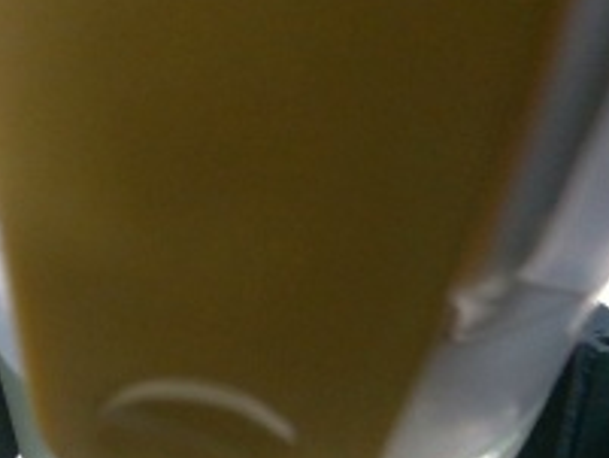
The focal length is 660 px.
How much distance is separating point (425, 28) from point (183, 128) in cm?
1.6

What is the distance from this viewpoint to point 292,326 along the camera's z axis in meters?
0.054

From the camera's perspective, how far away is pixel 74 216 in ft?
0.159

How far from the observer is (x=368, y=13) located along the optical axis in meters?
0.040

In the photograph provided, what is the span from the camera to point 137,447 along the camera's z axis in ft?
0.206

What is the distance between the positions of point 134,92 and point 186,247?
0.013 metres

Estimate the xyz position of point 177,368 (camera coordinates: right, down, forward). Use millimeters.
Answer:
(-11, 12, 57)

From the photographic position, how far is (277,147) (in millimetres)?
44

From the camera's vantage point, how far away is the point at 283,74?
42 millimetres

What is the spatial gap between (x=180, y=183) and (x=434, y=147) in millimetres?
17

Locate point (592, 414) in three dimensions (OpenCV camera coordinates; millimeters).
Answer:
(31, 20, 79)

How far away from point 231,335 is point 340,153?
0.019m

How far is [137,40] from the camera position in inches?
1.59

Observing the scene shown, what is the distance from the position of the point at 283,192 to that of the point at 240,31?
1.2 cm

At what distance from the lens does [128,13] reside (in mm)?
39

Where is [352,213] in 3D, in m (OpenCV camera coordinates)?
(0.003, -0.001, 0.048)

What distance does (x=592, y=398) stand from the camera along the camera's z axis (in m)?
0.078
